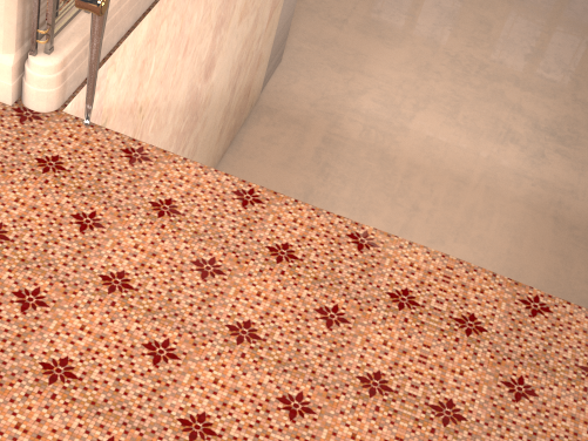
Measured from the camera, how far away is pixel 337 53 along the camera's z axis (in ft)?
38.8

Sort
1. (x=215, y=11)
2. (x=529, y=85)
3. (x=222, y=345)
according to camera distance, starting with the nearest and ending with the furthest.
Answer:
(x=222, y=345) → (x=215, y=11) → (x=529, y=85)

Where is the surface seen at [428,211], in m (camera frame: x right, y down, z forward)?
(1.28, -0.08, 10.04)

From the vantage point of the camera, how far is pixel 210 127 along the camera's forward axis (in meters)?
8.82

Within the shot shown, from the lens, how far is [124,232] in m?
4.46

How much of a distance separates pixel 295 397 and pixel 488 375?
0.87 metres

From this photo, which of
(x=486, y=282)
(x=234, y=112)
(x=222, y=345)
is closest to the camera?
(x=222, y=345)

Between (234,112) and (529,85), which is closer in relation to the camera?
(234,112)

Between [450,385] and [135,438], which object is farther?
[450,385]

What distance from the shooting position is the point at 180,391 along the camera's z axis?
3877 mm

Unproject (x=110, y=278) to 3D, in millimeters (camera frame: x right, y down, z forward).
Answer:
(-758, 240, 4235)

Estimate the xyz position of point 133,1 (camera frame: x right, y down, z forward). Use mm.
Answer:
(-862, -1164, 5585)

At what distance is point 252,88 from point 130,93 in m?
4.22

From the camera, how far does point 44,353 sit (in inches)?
152

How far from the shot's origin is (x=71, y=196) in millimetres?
4556

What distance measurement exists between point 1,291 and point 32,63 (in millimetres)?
1278

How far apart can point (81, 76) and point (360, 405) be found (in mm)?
2260

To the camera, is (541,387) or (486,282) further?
(486,282)

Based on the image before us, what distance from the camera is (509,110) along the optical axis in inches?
462

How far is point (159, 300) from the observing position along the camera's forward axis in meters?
4.20

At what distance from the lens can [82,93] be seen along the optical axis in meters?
5.20

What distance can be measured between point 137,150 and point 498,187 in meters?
6.34

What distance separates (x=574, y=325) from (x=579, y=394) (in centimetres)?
42
